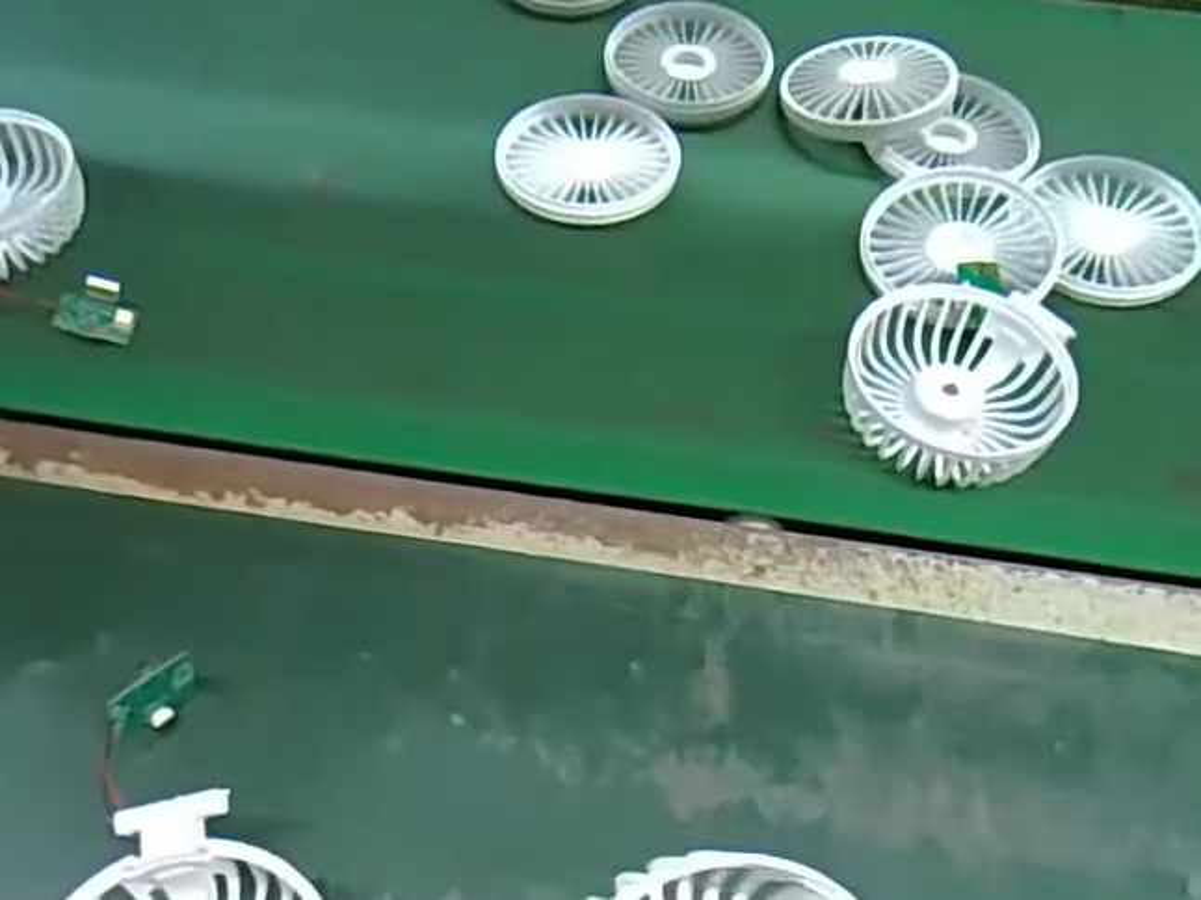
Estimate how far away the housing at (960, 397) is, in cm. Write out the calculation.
Endpoints: (842, 384), (1079, 384)
Physical size ≈ 9.8 cm
Size in pixels = 1079 - 842 = 237 px
Focal length ≈ 1120 px
Depth = focal length · physical size / size in pixels = 1120 · 9.8 / 237 = 46.3 cm
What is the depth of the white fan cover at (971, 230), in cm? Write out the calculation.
Endpoints: (859, 234), (1061, 243)
Physical size ≈ 9.3 cm
Size in pixels = √((1061 - 859)² + (243 - 234)²) = 202 px
Depth = focal length · physical size / size in pixels = 1120 · 9.3 / 202 = 51.6 cm
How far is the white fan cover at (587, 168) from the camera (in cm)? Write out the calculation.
Endpoints: (493, 157), (682, 157)
Physical size ≈ 9.3 cm
Size in pixels = 682 - 493 = 189 px
Depth = focal length · physical size / size in pixels = 1120 · 9.3 / 189 = 55.1 cm
